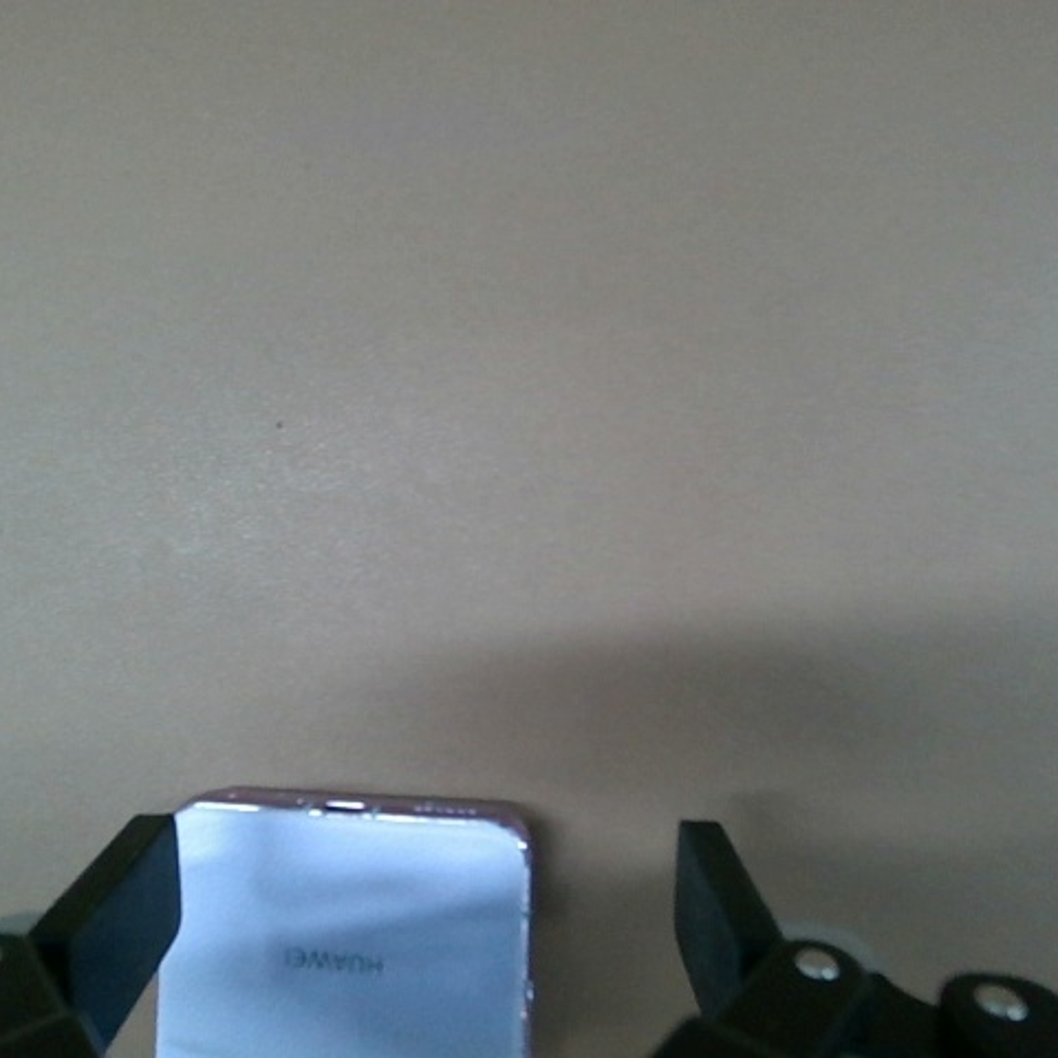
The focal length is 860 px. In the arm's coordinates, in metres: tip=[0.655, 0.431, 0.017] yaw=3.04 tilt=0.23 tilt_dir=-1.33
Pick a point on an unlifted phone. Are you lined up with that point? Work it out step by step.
Unlifted phone: pixel (344, 926)
Spot straight below the gripper: (439, 836)
Error right in the picture ~ -0.019 m
Error up in the picture ~ -0.018 m
Picture right, in the arm's axes = (cos(yaw), sin(yaw)) = (cos(3.04), sin(3.04)) = (-0.995, 0.101)
Picture up, in the arm's axes = (-sin(yaw), cos(yaw)) = (-0.101, -0.995)
Move = error right * picture right + error up * picture up = -0.019 * (-0.995, 0.101) + (-0.018) * (-0.101, -0.995) = (0.021, 0.016) m
Target = tip + move = (0.655, 0.431) + (0.021, 0.016) = (0.676, 0.447) m
Length of the move = sqrt(0.021**2 + 0.016**2) = 0.026 m
Lined up (within 0.02 m)? 0.026 >= 0.02, so no
